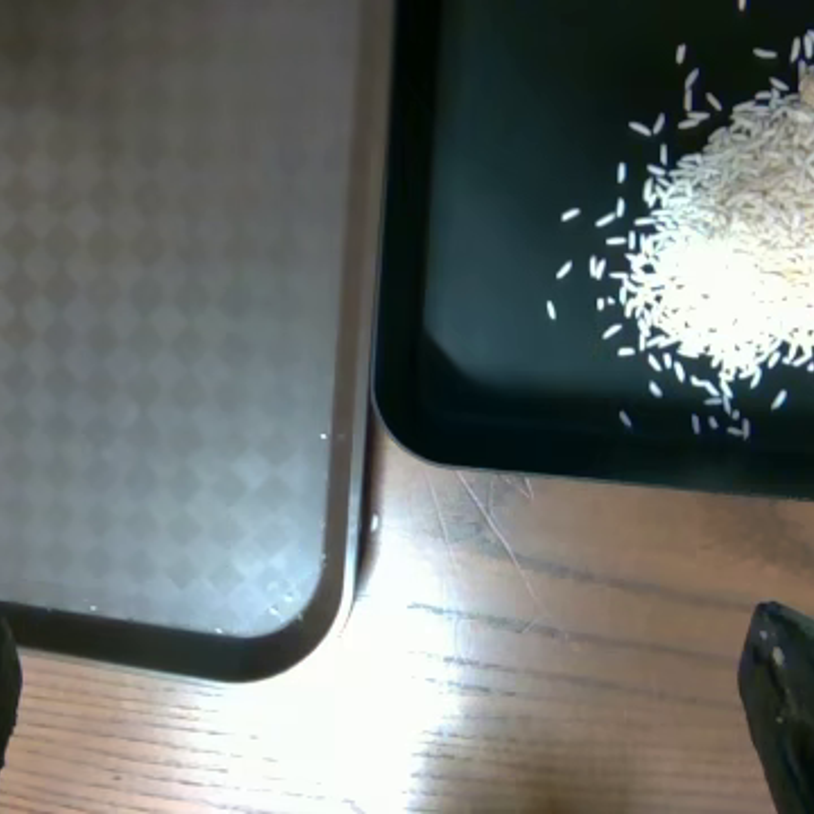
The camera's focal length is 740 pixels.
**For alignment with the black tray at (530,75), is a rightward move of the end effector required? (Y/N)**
Y.

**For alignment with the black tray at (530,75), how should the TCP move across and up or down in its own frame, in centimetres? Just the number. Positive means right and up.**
(5.3, 7.0)

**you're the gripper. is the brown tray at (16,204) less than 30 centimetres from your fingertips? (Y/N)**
Y.

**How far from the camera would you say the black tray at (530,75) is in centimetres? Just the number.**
24.1

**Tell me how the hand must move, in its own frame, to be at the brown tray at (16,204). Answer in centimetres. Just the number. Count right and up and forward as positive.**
(-13.4, 2.5, 21.2)

